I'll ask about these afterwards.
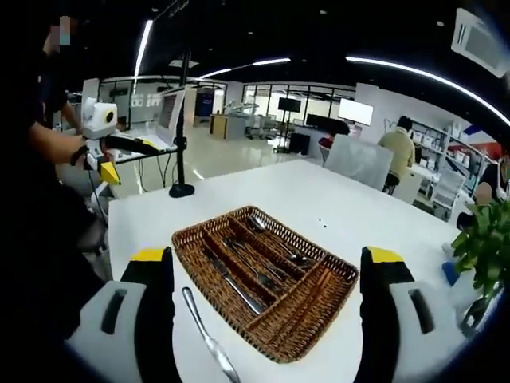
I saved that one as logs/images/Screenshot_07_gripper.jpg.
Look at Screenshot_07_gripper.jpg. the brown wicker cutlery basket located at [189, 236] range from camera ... 1.2 ft.
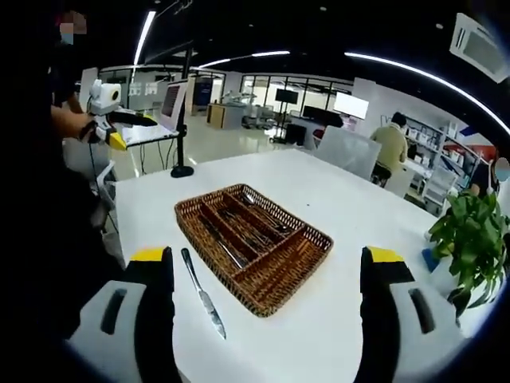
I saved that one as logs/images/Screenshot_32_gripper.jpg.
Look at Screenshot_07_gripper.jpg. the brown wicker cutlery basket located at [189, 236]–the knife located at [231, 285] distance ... 0.5 ft.
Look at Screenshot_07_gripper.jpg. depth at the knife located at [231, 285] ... 0.9 ft.
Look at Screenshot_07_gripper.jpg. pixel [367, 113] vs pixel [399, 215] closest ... Pixel [399, 215].
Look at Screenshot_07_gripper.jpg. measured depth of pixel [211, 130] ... 17.5 ft.
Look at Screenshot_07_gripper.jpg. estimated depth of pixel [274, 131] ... 18.5 ft.
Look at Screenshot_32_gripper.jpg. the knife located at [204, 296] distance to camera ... 0.8 ft.
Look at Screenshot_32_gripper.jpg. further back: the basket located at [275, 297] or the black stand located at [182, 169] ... The black stand.
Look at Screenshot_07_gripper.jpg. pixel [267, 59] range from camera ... 13.2 ft.
